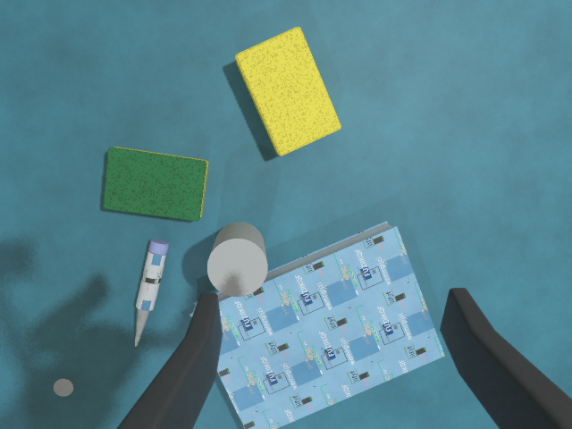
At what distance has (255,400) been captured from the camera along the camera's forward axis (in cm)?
43.8

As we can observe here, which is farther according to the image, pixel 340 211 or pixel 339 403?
pixel 339 403

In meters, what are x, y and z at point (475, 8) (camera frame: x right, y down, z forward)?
(0.190, -0.206, 0.427)

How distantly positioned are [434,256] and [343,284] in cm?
11.4

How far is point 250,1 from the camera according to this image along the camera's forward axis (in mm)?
408

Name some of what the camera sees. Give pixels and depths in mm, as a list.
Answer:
- sponge [288,91]: 389 mm
- marker [150,283]: 424 mm
- book [324,330]: 433 mm
- coin [63,387]: 450 mm
- cylinder [238,260]: 364 mm

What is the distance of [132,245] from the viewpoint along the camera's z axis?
0.435 meters

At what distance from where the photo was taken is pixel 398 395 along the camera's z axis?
0.487 meters

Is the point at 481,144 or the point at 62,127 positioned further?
the point at 481,144

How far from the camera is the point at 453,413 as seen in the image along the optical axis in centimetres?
49.7

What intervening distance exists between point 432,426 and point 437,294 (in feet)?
0.528

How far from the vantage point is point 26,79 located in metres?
0.402

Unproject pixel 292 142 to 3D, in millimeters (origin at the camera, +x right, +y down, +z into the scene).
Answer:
(6, -67, 396)

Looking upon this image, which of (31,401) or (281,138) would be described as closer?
(281,138)

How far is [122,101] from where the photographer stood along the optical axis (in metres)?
0.412

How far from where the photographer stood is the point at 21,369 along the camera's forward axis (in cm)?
44.5

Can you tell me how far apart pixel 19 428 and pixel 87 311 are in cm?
15.1

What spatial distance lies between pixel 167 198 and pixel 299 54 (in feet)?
0.595
